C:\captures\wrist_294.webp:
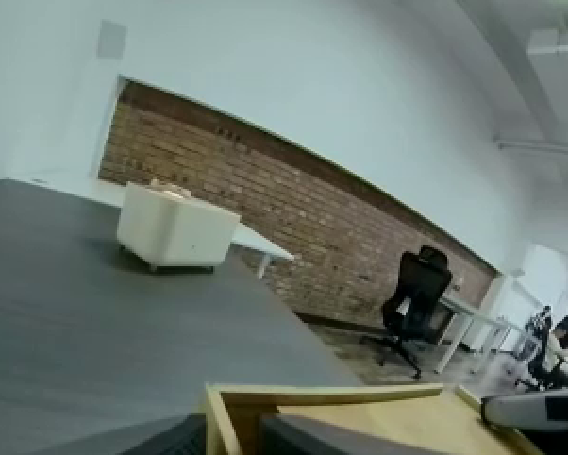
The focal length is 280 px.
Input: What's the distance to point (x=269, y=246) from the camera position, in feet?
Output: 4.4 feet.
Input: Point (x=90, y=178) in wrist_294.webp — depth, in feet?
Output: 4.4 feet.
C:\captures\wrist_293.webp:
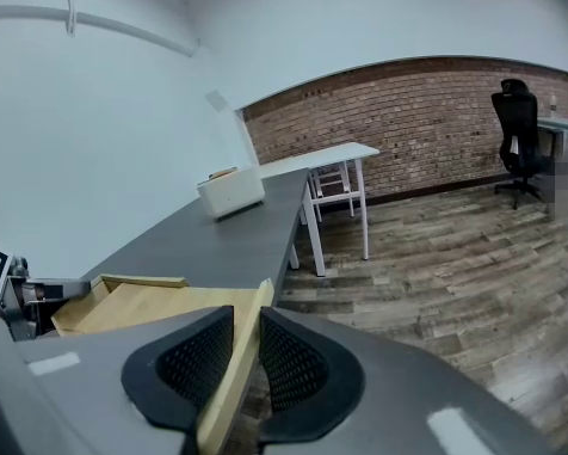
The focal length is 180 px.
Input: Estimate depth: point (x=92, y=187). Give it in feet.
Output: 1.6 feet.
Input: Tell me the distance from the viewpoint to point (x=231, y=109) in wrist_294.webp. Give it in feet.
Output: 6.0 feet.
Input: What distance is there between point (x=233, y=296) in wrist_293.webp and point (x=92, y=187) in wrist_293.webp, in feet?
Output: 2.8 feet.
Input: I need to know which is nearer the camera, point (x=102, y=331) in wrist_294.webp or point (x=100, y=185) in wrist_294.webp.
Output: Point (x=102, y=331) in wrist_294.webp.
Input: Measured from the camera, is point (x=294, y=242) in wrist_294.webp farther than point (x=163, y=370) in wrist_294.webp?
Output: Yes.
